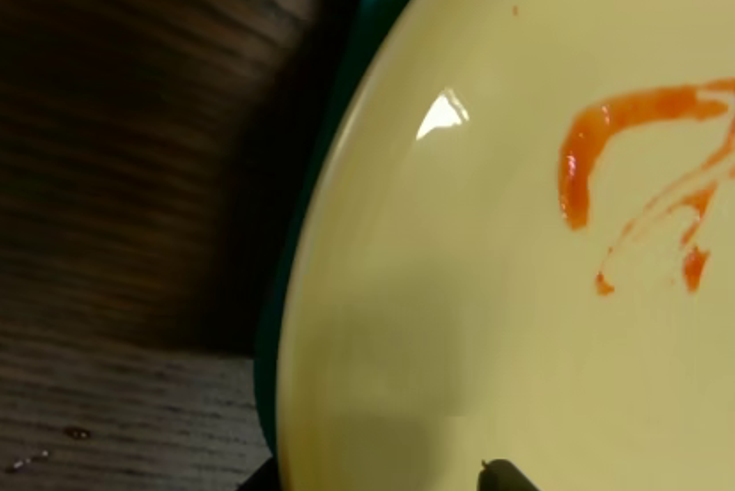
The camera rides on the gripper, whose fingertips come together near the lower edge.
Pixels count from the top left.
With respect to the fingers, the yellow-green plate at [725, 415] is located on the right.
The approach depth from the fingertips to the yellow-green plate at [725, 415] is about 37 millimetres.
